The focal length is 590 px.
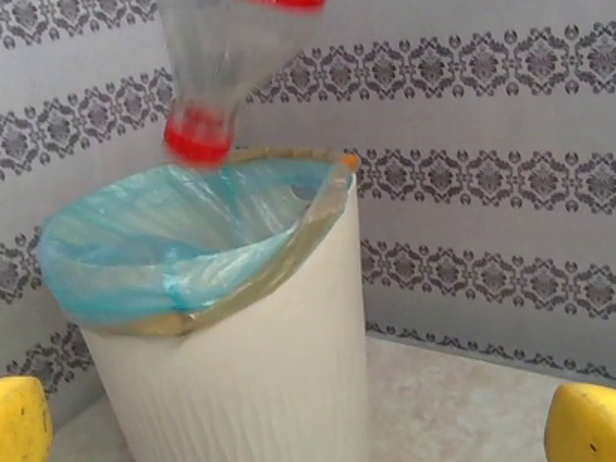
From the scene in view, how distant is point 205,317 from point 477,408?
1.260 ft

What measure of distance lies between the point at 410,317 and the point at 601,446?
2.514ft

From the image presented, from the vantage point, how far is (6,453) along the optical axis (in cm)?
8.3

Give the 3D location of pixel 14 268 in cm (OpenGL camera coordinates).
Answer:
(-33.3, -4.2, -65.8)

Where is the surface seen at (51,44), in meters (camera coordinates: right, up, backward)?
(-0.300, 0.218, -0.666)

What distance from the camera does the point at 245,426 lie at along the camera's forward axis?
1.434ft

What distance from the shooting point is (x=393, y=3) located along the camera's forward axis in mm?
661

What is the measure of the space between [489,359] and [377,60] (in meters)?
0.42

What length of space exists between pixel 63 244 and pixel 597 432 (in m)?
0.41

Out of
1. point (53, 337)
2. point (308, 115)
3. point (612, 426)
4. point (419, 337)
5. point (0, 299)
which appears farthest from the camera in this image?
point (419, 337)

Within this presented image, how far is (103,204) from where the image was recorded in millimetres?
550

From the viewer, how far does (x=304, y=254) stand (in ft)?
1.32

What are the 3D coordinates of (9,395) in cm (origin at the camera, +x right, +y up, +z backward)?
(-4.2, -2.3, -8.4)

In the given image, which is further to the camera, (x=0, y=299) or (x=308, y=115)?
(x=308, y=115)

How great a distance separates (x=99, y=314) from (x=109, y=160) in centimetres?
41.1

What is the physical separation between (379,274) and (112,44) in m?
0.47

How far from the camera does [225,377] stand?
0.41 metres

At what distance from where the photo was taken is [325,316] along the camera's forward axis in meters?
0.44

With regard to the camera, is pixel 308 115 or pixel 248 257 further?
pixel 308 115

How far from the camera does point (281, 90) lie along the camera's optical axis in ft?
2.59

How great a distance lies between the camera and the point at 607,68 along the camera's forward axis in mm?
579

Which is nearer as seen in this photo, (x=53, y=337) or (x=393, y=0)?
(x=393, y=0)

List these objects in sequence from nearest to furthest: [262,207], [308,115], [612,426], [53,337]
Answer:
[612,426] → [262,207] → [53,337] → [308,115]
